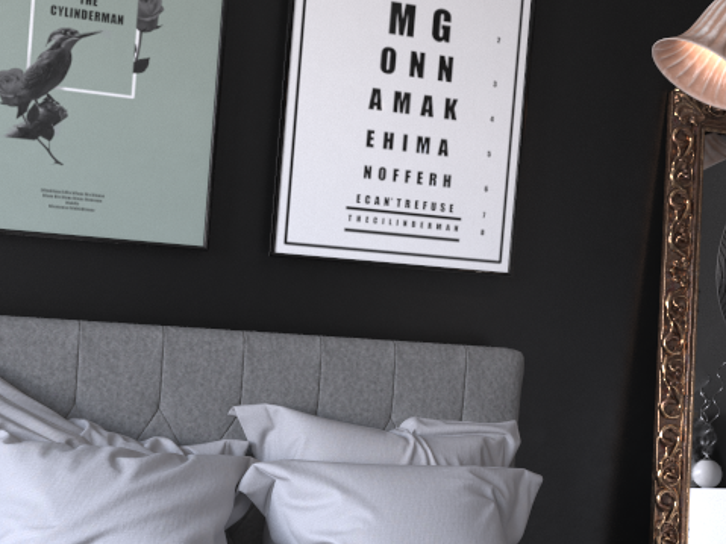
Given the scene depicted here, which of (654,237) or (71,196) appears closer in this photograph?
(71,196)

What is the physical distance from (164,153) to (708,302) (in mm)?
1848

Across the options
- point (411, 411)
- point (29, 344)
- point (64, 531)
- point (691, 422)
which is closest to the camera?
point (64, 531)

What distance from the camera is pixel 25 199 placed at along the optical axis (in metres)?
3.73

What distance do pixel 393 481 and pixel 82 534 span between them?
2.69 feet

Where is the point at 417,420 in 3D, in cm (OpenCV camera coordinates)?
(16, 44, 396)

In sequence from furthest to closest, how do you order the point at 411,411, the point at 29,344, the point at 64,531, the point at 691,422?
the point at 691,422
the point at 411,411
the point at 29,344
the point at 64,531

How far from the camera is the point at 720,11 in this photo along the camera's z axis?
3661 millimetres

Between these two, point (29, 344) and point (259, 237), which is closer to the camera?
point (29, 344)

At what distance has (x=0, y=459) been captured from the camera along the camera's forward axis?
10.7ft

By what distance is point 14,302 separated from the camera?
12.4 ft

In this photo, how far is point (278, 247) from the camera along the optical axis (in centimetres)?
396

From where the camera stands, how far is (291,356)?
3.87 m

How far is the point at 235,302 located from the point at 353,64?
2.59 feet

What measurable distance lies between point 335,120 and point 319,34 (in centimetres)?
26

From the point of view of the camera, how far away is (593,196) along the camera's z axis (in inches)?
171

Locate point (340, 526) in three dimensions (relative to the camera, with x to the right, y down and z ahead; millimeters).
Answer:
(-57, 643, 3373)

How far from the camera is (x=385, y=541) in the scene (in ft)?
10.9

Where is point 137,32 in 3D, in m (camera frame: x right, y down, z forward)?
(-0.63, -0.67, 3.82)

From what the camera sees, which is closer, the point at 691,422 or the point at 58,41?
the point at 58,41

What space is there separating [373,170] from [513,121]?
0.49 meters

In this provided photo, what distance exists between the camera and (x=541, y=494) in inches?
170

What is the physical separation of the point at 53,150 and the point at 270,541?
1.23 meters
